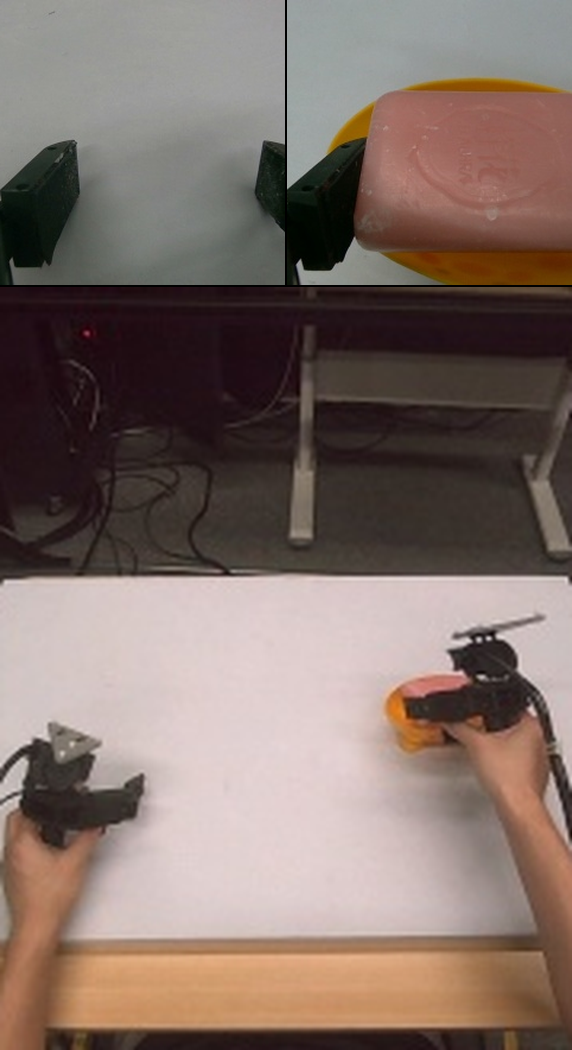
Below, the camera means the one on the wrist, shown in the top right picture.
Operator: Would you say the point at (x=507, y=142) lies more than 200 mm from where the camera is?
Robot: No
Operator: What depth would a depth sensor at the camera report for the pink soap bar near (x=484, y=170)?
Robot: Roughly 72 mm
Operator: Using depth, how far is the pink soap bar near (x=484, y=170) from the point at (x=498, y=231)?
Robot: Roughly 17 mm
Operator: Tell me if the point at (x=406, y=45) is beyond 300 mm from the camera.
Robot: No
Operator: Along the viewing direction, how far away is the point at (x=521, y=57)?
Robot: Roughly 164 mm
